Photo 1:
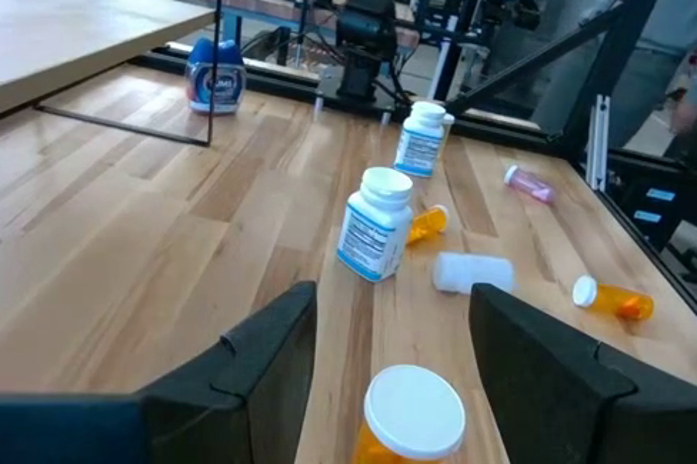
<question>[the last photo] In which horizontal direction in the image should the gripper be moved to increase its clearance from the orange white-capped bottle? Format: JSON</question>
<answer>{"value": "left"}</answer>
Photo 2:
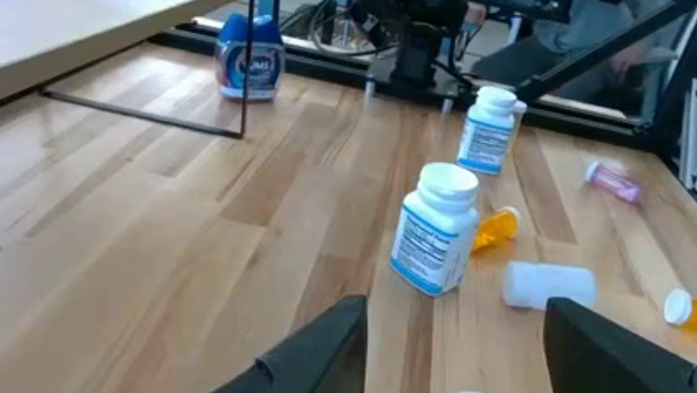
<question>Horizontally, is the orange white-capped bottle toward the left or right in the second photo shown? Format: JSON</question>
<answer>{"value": "right"}</answer>
